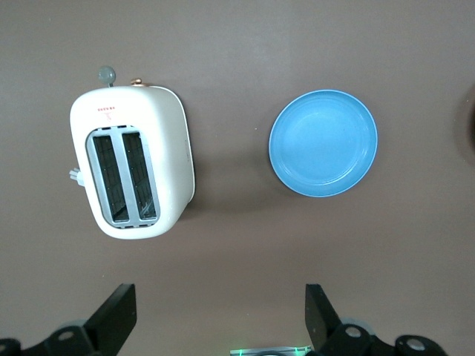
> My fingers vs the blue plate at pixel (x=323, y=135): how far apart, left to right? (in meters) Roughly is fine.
Looks like 0.17 m to the right.
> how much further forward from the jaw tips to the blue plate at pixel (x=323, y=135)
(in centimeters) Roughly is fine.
Looks like 38 cm.
